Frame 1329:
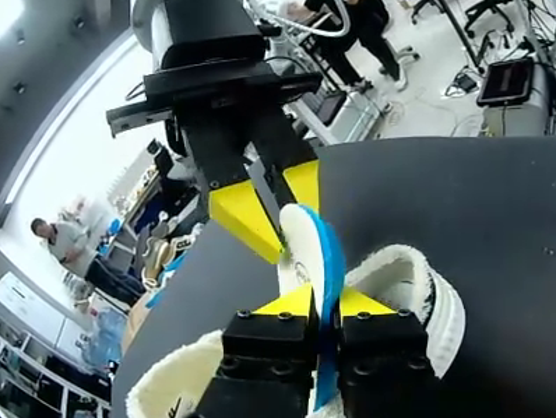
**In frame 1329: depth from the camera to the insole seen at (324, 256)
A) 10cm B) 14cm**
A) 10cm

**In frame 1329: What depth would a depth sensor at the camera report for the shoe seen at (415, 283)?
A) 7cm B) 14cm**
B) 14cm

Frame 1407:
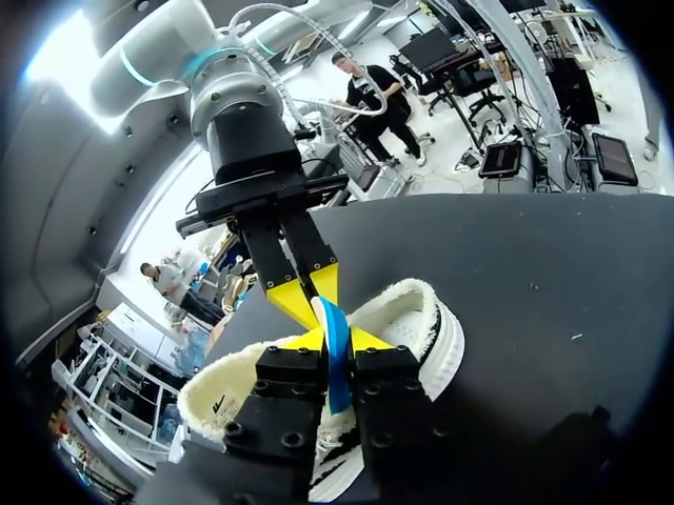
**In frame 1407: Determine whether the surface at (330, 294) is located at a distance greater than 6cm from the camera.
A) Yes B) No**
A) Yes

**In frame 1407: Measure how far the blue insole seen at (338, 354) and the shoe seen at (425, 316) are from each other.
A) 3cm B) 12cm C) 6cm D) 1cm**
C) 6cm

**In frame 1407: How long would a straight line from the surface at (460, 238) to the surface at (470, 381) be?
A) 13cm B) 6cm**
A) 13cm

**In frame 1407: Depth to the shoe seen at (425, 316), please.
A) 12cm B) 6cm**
A) 12cm

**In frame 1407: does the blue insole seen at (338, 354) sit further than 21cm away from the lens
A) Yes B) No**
B) No

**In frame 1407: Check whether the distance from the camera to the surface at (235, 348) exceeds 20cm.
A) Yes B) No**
A) Yes

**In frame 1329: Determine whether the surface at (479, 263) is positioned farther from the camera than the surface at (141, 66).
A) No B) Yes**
A) No

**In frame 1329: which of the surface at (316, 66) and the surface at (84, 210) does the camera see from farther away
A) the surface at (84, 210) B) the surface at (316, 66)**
A) the surface at (84, 210)

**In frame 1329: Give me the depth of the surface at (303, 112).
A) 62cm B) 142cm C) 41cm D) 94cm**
B) 142cm

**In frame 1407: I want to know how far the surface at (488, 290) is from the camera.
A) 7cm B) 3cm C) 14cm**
C) 14cm

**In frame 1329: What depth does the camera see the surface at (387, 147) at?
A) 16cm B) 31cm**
B) 31cm

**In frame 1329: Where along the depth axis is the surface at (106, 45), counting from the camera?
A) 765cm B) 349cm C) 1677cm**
B) 349cm

